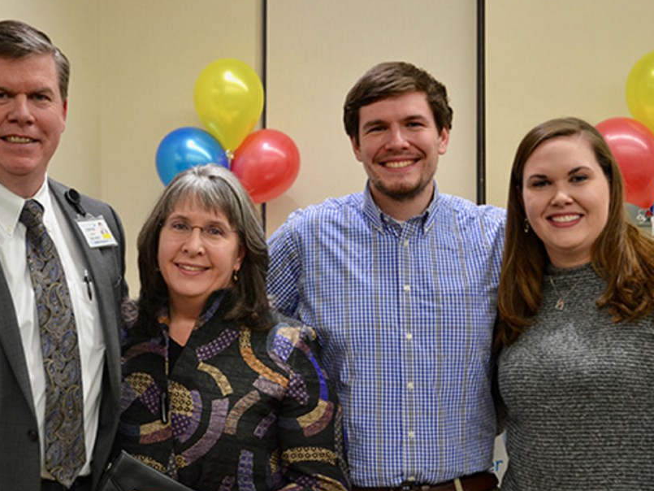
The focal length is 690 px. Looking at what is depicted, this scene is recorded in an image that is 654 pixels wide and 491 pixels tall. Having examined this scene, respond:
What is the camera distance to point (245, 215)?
182 cm

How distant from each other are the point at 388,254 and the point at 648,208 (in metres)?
2.05

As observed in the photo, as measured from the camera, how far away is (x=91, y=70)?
4.09 meters

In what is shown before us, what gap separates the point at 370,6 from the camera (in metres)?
4.06

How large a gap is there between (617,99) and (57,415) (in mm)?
3377

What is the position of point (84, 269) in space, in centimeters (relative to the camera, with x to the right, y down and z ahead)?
(-64, 6, 181)

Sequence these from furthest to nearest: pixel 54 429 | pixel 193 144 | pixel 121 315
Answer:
pixel 193 144 > pixel 121 315 > pixel 54 429

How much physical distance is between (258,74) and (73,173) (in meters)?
1.22

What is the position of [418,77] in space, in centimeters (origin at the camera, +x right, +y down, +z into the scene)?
(27, -50, 206)

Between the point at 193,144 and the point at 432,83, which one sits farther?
the point at 193,144

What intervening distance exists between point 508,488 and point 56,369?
1208 mm

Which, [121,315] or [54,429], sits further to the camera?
[121,315]

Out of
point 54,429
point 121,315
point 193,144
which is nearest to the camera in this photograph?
point 54,429

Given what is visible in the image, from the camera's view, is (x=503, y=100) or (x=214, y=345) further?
(x=503, y=100)

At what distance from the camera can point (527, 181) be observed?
6.18ft

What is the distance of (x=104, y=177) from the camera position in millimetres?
4196

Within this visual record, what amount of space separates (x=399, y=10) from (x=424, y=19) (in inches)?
6.0

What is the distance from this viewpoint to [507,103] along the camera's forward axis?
3.90m

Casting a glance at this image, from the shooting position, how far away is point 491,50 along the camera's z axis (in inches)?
154

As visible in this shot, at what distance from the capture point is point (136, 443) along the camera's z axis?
169cm

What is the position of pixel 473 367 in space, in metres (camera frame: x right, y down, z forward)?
(0.41, 0.35, 1.98)

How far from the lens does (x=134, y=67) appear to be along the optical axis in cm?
417

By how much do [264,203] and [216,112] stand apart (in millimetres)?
696
